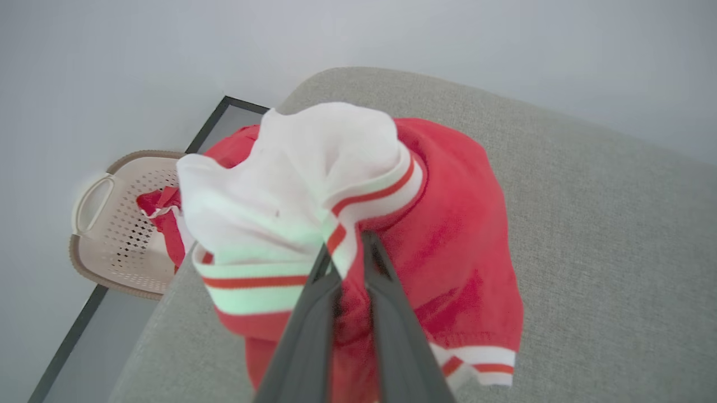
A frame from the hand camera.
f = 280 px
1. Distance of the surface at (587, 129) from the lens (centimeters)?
Estimated at 24.1 centimeters.
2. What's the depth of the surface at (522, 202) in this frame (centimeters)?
20.9 centimeters, roughly.
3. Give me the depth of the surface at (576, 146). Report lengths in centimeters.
Looks like 23.2 centimeters.
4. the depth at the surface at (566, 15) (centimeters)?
Its depth is about 28.6 centimeters.
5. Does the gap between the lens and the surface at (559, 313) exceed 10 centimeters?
Yes
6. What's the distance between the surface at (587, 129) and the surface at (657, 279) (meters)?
~0.133 meters
